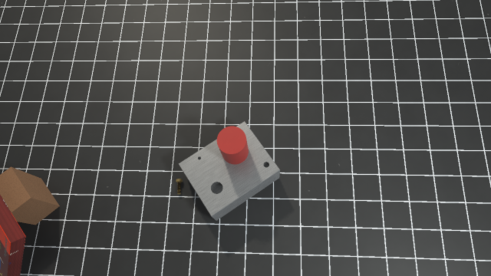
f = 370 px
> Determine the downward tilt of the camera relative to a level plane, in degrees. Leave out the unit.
70
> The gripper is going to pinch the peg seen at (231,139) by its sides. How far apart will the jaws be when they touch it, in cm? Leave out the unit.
4
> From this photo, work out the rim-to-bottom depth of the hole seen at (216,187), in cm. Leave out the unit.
2
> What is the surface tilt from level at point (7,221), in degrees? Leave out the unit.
40
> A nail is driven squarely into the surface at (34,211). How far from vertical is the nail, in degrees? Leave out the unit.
90
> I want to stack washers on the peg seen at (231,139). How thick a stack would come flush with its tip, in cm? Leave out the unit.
5
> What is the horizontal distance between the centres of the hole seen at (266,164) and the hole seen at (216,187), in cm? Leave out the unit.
7
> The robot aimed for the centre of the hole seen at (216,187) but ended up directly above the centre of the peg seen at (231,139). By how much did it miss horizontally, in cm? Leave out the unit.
6
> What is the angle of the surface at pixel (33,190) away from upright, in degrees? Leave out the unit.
0
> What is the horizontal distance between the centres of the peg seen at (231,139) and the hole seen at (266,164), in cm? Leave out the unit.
5
